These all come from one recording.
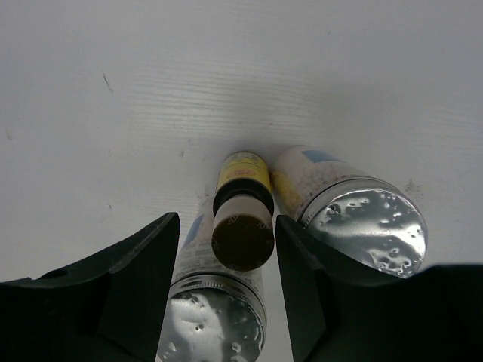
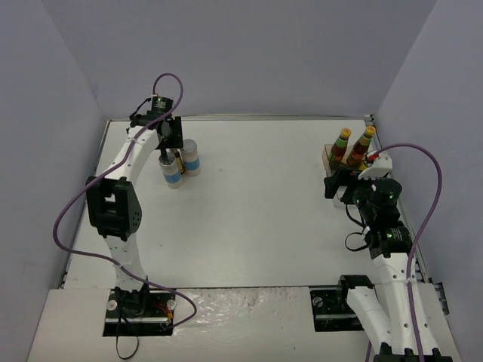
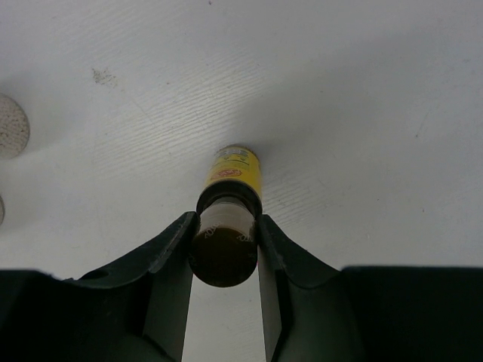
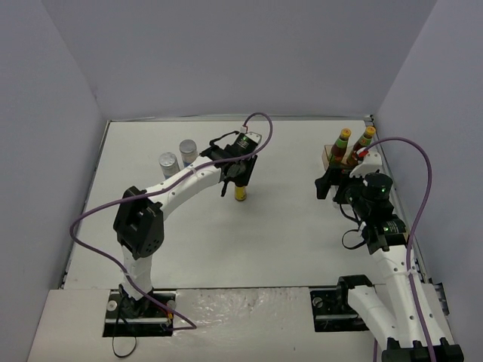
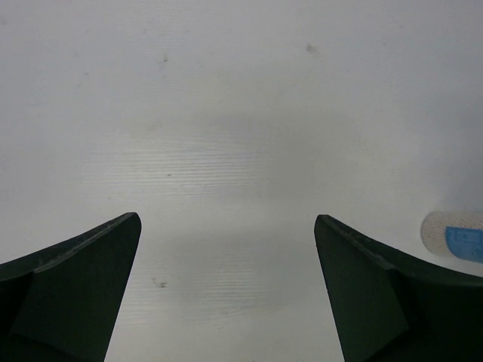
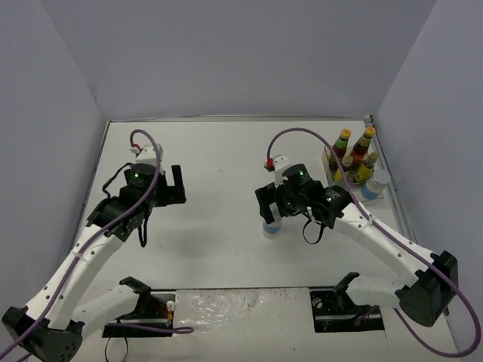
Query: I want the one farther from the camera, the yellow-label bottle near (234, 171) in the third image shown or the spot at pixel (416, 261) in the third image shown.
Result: the spot at pixel (416, 261) in the third image shown
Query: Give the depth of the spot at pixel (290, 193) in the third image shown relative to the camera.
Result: 26 cm
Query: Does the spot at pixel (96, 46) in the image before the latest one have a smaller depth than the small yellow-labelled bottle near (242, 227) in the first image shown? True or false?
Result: false
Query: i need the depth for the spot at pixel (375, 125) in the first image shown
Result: 26 cm
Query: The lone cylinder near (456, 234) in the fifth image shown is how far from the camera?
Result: 34 cm
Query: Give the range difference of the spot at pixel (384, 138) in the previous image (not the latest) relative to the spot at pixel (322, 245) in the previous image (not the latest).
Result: 25 cm
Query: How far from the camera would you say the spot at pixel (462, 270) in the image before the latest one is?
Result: 39 cm
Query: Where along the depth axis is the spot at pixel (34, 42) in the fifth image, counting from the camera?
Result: 34 cm
